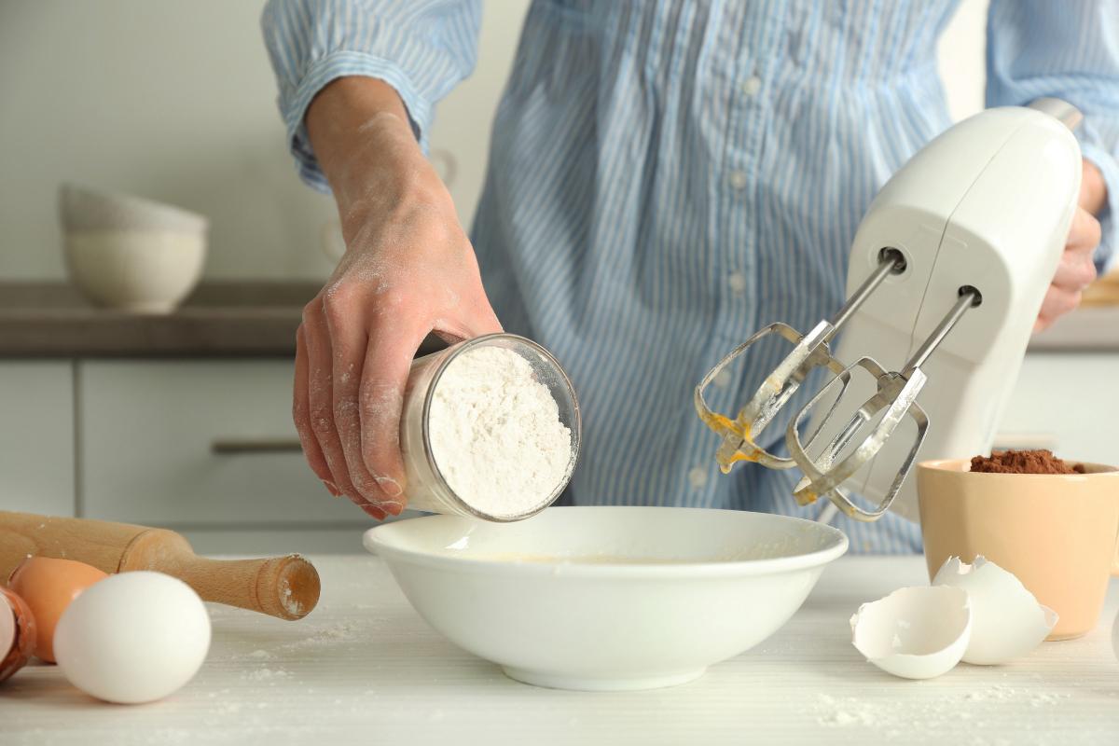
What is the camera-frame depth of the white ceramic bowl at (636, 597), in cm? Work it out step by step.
Opposite edges: (363, 543), (849, 543)
Physical span parallel to the image plane ≈ 20.2 cm
Span in pixels = 849 - 363 = 486 px
Focal length ≈ 1140 px
Distance = focal length · physical span / span in pixels = 1140 · 20.2 / 486 = 47.4 cm
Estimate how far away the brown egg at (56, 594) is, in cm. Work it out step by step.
Opposite edges: (92, 565), (35, 657)
Physical span parallel to the image plane ≈ 5.0 cm
Span in pixels = √((92 - 35)² + (657 - 565)²) = 108 px
Distance = focal length · physical span / span in pixels = 1140 · 5.0 / 108 = 52.8 cm
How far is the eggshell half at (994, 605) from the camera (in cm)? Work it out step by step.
Opposite edges: (941, 566), (1033, 650)
Physical span parallel to the image plane ≈ 5.7 cm
Span in pixels = √((1033 - 941)² + (650 - 566)²) = 125 px
Distance = focal length · physical span / span in pixels = 1140 · 5.7 / 125 = 52.0 cm
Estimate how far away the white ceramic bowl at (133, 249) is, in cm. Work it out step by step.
Opposite edges: (62, 246), (207, 246)
Physical span parallel to the image plane ≈ 19.4 cm
Span in pixels = 207 - 62 = 145 px
Distance = focal length · physical span / span in pixels = 1140 · 19.4 / 145 = 152.5 cm
